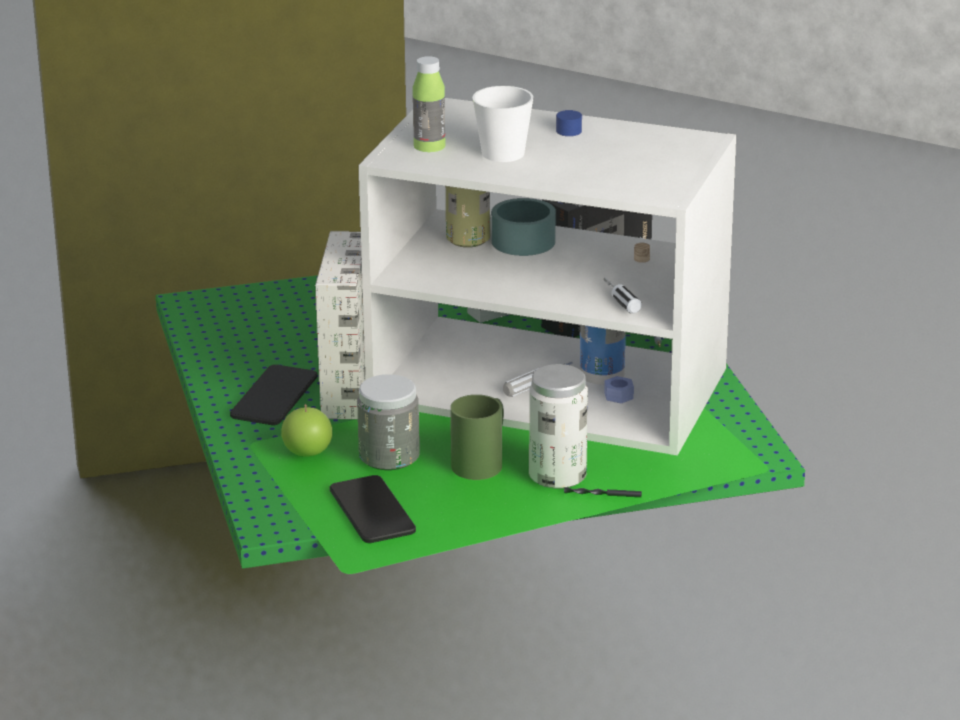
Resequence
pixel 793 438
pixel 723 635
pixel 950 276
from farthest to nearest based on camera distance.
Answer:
pixel 950 276
pixel 793 438
pixel 723 635

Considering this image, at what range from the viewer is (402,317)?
3653 millimetres

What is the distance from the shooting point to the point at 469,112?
358.5 cm

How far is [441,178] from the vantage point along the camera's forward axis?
3390 millimetres

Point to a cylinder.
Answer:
[642, 252]

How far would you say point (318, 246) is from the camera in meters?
4.841

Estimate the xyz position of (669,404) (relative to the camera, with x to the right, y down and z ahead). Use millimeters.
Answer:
(266, 62, 3564)

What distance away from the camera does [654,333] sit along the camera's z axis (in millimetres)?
3388

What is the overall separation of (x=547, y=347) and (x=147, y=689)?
107.2 cm

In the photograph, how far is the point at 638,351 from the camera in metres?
3.704

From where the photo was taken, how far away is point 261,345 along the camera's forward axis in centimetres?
375.5

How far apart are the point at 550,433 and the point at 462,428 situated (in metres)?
0.122

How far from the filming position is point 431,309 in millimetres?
3772

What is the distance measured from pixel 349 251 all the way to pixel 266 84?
46.66 inches

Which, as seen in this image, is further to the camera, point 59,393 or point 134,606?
point 59,393

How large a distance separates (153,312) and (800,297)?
1550mm

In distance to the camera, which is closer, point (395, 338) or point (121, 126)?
point (395, 338)

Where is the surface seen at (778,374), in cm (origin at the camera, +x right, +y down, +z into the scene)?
(62.3, 3.0, 530.0)
